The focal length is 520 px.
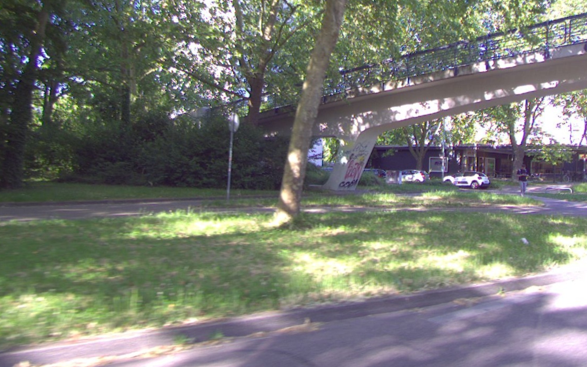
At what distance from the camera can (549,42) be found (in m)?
17.5

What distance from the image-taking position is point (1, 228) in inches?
373

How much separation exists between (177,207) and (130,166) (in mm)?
13466

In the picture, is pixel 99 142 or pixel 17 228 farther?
pixel 99 142

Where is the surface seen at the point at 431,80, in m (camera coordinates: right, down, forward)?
(5.71, -4.09, 21.53)

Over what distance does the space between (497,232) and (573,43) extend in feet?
31.5

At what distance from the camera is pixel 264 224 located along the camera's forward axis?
10985 millimetres

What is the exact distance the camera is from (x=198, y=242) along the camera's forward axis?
8.75 metres

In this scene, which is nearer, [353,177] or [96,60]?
[353,177]

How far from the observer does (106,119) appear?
3229 centimetres

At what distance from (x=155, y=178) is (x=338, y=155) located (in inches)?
346

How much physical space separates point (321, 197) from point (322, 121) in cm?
750

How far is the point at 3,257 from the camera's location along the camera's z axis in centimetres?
717

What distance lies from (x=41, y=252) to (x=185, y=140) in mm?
15818

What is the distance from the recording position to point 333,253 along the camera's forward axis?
27.0 feet

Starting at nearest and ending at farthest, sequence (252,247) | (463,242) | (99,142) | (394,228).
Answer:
(252,247), (463,242), (394,228), (99,142)

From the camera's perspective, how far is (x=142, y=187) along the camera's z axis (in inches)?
751

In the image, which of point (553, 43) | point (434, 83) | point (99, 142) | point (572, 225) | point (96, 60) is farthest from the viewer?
point (96, 60)

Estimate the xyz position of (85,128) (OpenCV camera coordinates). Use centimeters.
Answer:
(-1047, -267, 2610)

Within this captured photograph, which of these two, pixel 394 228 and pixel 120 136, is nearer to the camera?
pixel 394 228

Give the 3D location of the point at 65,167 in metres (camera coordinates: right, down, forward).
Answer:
(-11.73, -0.81, 26.71)

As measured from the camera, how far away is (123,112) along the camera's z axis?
92.0ft

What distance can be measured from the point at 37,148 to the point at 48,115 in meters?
7.74
